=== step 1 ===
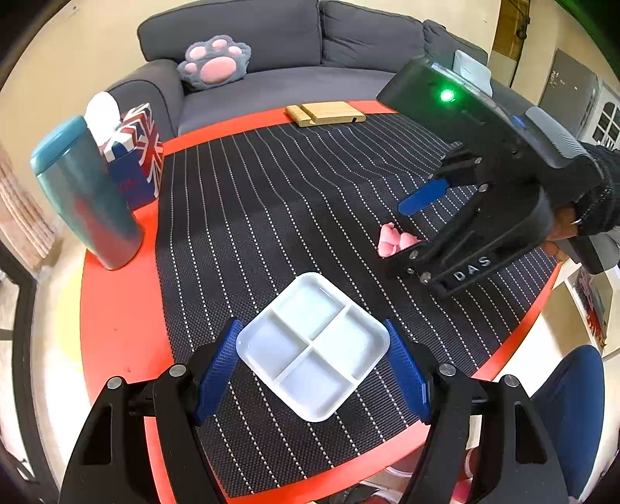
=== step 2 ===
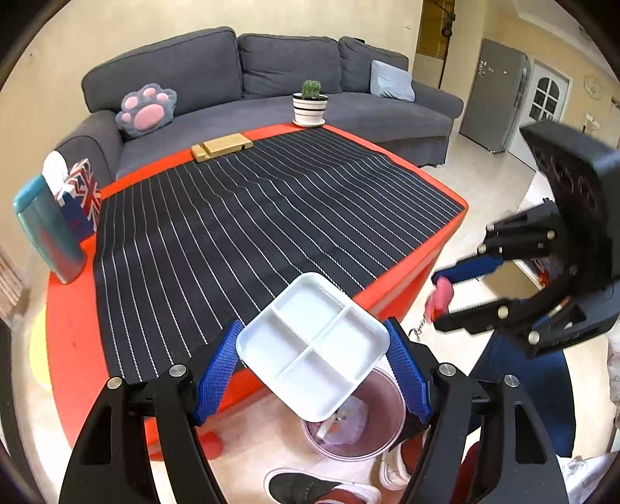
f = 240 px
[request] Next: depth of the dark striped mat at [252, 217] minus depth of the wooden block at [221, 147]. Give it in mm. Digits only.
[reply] -131
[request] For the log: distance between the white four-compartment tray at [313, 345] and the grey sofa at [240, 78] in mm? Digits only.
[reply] 1344
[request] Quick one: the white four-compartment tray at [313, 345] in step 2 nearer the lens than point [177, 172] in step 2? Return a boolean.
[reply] True
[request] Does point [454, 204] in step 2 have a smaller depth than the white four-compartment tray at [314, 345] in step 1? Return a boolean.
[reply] False
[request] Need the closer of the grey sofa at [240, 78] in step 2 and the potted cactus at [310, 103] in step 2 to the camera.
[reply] potted cactus
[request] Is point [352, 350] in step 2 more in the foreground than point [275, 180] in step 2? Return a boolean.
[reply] True
